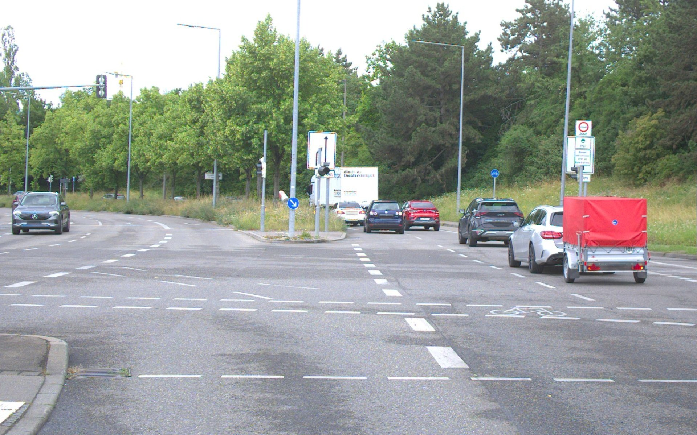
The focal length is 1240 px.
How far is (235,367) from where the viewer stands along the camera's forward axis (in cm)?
1086

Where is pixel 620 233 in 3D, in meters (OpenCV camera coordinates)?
(4.87, 0.37, 22.09)

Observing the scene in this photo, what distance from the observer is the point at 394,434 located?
8.00m

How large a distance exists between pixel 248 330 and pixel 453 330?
2331 mm

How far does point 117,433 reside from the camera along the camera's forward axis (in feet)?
25.9

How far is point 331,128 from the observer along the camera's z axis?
61.0m

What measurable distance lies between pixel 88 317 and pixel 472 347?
196 inches

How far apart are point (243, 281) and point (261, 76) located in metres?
41.3

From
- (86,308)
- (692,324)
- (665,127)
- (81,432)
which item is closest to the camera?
(81,432)

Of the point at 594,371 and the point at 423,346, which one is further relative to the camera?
the point at 423,346

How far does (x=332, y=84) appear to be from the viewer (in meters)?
62.0

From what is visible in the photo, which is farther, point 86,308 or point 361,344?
point 86,308

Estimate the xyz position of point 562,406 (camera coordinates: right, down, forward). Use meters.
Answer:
(1.59, 1.41, 9.10)

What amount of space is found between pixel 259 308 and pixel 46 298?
3.23m

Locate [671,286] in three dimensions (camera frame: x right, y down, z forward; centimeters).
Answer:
(593, 134, 2265)

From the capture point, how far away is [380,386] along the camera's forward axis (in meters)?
9.91

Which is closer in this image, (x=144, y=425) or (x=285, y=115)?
(x=144, y=425)

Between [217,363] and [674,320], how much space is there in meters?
7.18

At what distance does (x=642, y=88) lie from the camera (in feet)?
249

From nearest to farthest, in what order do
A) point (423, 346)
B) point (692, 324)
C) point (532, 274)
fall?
point (423, 346) < point (692, 324) < point (532, 274)

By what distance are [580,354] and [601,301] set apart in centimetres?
695

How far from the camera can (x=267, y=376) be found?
34.1 ft

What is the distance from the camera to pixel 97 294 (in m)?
18.8
